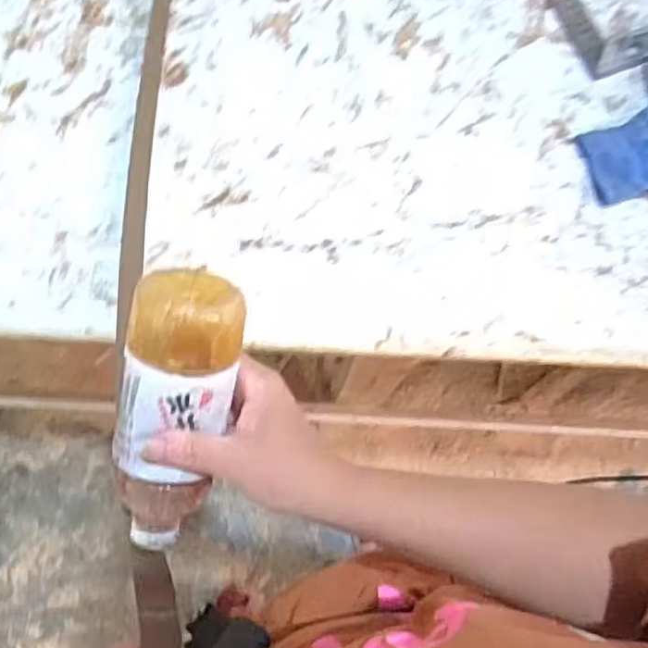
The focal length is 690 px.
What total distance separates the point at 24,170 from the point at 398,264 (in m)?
0.349

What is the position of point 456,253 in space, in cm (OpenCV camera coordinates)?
(11.7, -6.2, 63.4)

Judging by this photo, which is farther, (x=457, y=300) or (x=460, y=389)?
(x=460, y=389)

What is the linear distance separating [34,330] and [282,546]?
736 mm

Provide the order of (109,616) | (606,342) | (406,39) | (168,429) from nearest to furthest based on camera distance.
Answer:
(168,429)
(606,342)
(406,39)
(109,616)

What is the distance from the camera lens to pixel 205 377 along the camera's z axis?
1.158 ft

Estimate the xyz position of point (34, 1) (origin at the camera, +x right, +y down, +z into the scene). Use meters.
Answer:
(-0.283, -0.313, 0.685)

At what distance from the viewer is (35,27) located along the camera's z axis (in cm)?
67.6

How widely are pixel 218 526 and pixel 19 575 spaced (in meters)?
0.358

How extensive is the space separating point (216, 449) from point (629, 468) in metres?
1.036

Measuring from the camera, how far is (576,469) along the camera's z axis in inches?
48.32

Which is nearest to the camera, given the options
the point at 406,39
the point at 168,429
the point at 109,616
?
the point at 168,429

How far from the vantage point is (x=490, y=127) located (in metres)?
0.670

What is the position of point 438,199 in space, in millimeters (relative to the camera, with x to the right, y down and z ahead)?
(102, -111, 645)

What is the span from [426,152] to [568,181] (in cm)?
13.0

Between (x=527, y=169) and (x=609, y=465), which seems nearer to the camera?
(x=527, y=169)

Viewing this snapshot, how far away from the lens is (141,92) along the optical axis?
0.658m

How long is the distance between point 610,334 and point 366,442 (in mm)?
682

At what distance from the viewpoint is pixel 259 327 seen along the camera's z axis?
0.601m

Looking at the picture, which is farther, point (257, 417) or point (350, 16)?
point (350, 16)

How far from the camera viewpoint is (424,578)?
469mm

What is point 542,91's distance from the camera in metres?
0.682

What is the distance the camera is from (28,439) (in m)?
1.229
